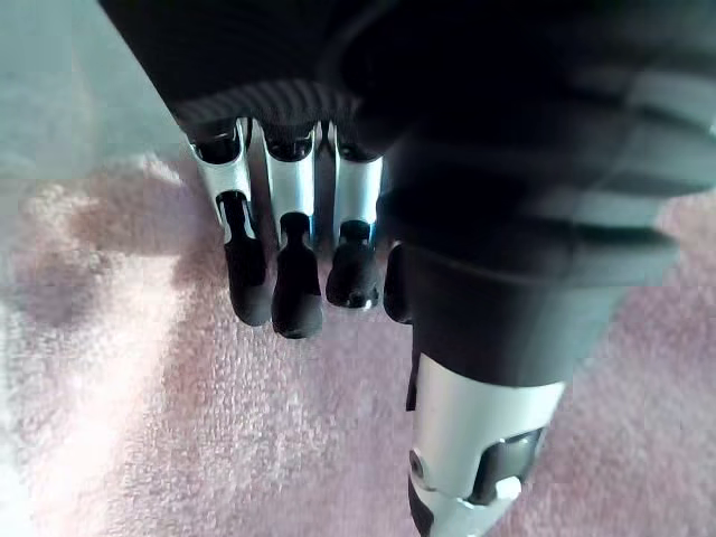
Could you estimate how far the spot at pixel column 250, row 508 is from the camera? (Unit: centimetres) 12.7
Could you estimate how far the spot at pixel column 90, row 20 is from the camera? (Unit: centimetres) 11.1
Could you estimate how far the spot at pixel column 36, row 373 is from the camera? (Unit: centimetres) 11.6
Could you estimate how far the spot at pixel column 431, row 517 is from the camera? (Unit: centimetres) 8.1
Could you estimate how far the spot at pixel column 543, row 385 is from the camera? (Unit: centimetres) 6.0
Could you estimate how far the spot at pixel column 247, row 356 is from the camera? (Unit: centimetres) 12.6
